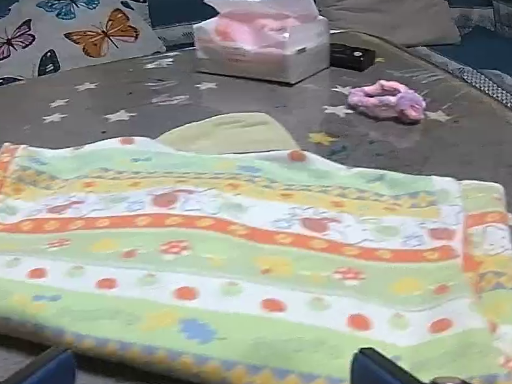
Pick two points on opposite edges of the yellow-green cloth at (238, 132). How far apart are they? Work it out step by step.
Actual span ≈ 9.5 cm
Endpoints: (159, 136), (288, 131)
Span in pixels = √((288 − 159)² + (136 − 131)²) = 129 px
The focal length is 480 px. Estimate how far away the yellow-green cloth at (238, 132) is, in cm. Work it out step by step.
Depth = focal length × actual span / span in pixels = 480 × 9.5 / 129 = 35.3 cm
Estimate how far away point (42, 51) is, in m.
1.474
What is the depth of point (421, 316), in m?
0.189
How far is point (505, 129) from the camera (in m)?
0.354
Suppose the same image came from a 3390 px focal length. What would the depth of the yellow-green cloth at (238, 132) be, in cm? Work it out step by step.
Depth = focal length × actual span / span in pixels = 3390 × 9.5 / 129 = 249.7 cm
